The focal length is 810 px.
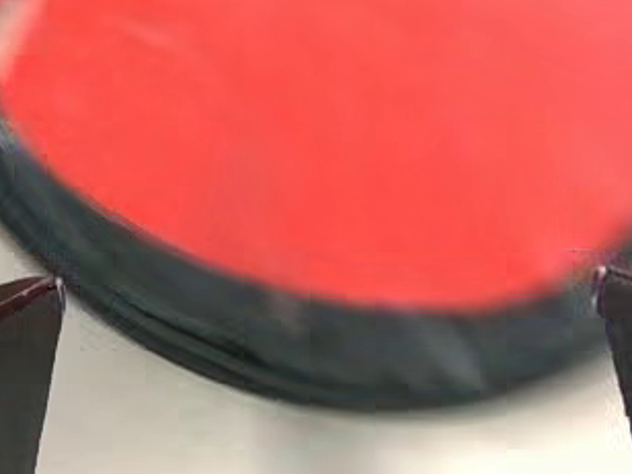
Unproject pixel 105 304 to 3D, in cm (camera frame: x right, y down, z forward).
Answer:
(-4.2, 1.3, 15.9)

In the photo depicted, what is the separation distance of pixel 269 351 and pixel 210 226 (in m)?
0.027

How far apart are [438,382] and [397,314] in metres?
0.015

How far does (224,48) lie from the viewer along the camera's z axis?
0.173 metres

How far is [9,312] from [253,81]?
10.1 centimetres

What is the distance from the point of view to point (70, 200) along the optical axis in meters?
0.161

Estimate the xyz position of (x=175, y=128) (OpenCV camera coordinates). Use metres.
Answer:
(-0.029, -0.023, 0.167)

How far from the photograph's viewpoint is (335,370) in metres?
0.159

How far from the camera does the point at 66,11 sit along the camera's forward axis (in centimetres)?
17.1

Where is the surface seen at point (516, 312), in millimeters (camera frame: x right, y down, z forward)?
(39, 15, 165)

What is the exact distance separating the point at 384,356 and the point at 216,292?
35 millimetres

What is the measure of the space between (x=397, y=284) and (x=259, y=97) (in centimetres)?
4.8

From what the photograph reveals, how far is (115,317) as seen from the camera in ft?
0.521

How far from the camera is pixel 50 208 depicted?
0.160 metres

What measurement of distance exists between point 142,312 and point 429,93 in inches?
2.99

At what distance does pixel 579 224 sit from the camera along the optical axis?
172 mm

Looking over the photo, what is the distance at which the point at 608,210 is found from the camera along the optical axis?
0.174 m

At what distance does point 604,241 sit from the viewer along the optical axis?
0.173m
